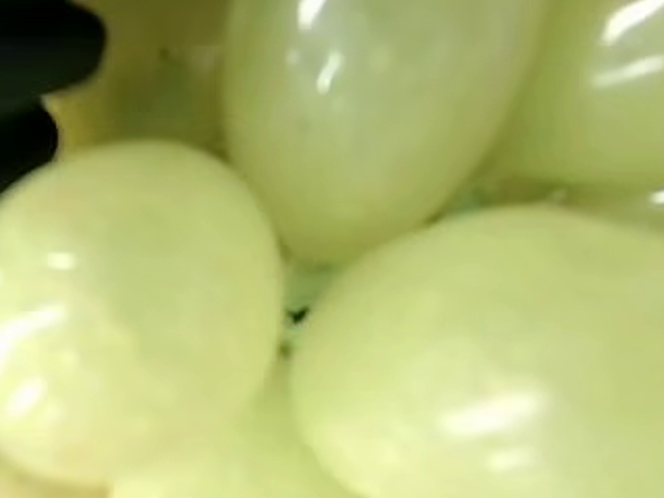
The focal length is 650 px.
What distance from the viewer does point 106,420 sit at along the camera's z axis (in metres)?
0.054

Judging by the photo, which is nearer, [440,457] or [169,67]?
[440,457]

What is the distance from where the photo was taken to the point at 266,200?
0.069 metres

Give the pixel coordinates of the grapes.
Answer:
(413, 281)

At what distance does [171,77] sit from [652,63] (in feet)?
0.166

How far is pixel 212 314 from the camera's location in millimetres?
58

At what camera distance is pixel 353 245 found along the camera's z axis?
7.0cm

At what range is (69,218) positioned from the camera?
5.5 centimetres

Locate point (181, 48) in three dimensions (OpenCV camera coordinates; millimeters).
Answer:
(-19, -24, 81)

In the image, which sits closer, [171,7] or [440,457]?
[440,457]

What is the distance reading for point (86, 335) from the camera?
0.053 meters

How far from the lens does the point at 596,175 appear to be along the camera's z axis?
2.84 inches

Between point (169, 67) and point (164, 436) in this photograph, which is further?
point (169, 67)

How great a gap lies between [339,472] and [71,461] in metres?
0.026

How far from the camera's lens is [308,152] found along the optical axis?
0.064 m

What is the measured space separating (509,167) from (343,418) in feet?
0.112

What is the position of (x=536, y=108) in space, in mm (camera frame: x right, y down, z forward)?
(19, -13, 71)
